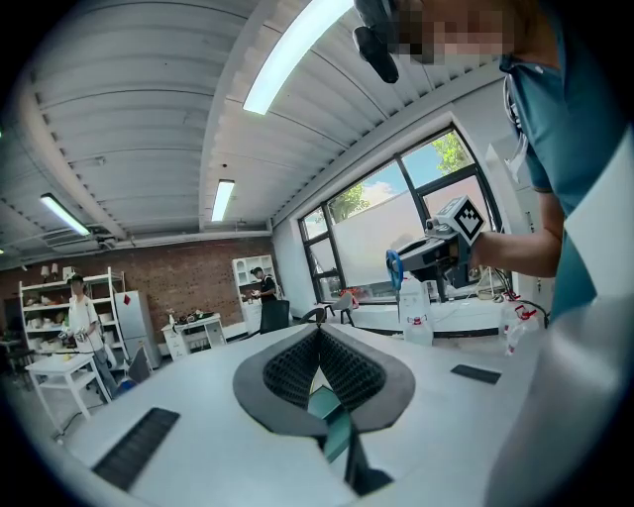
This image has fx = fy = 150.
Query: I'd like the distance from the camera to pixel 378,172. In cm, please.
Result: about 245.9 cm
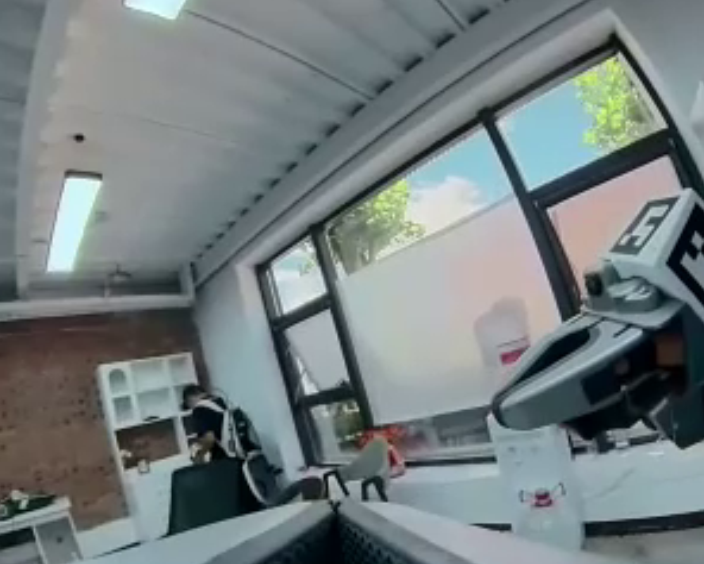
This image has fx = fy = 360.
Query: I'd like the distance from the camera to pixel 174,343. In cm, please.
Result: about 420.8 cm
